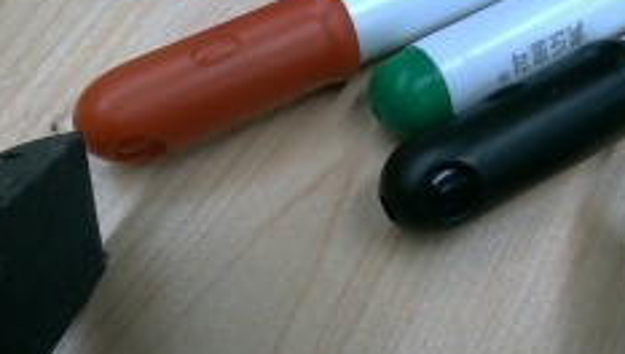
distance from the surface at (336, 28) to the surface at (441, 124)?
It comes to 2.4 centimeters.
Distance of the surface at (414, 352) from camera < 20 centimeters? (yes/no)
Yes.
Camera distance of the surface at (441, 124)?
Close to 9.0 centimeters.
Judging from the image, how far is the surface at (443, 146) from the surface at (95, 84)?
Around 5.6 centimeters, point to point.
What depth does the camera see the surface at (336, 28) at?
The depth is 9.5 centimeters.
